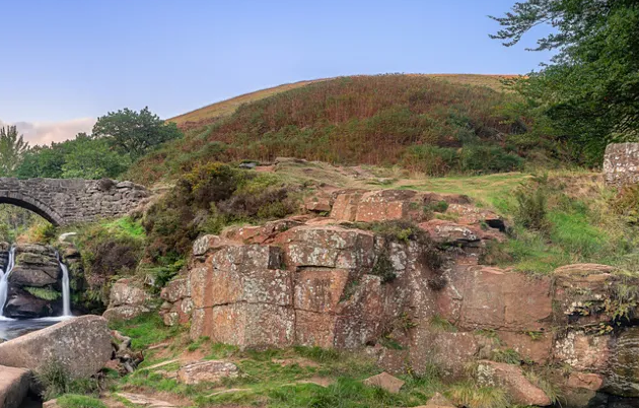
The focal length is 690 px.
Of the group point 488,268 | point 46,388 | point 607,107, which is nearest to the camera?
point 46,388

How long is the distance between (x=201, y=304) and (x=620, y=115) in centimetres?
1306

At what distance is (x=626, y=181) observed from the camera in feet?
52.7

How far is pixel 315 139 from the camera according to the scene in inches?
1202

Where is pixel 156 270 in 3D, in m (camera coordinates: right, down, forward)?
(-3.61, 1.46, 14.82)

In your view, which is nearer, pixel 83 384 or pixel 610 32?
pixel 83 384

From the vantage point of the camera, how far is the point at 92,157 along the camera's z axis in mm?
37085

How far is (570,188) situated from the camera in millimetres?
16583

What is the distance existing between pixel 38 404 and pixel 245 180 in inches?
276

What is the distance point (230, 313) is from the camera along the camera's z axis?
41.1ft

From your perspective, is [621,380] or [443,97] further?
[443,97]

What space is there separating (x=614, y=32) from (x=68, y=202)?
21.0 metres

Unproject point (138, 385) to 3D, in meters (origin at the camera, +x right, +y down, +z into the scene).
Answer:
(-3.09, 3.09, 11.21)

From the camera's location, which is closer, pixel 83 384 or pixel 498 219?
pixel 83 384

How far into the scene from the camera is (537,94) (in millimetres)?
22416

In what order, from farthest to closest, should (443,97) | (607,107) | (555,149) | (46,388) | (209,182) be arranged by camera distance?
(443,97) > (555,149) > (607,107) > (209,182) > (46,388)

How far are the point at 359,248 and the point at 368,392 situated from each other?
2642 millimetres

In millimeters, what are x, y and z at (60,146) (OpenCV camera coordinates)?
(-16614, -3710, 42795)

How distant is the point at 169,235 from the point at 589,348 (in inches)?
341

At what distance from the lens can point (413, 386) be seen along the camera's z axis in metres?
11.6

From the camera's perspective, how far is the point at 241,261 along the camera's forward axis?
12.7 m

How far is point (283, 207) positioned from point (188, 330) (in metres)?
3.37

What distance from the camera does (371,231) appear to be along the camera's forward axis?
12.9 metres
